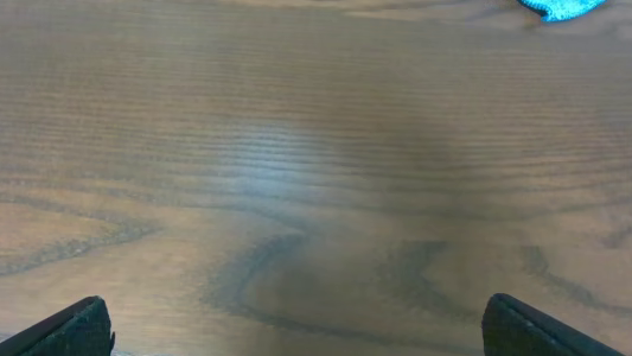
Give me the range from the camera to the spot at 71,40.
Answer:
25.2 centimeters.
Camera-to-spot at 278,186 range?
Answer:
22.3 centimeters.
Between the spot at 91,254 and the spot at 480,55, what's closest to the camera?
Answer:
The spot at 91,254.
What depth does the camera see the spot at 217,2 at?
Answer:
28.6 centimeters.
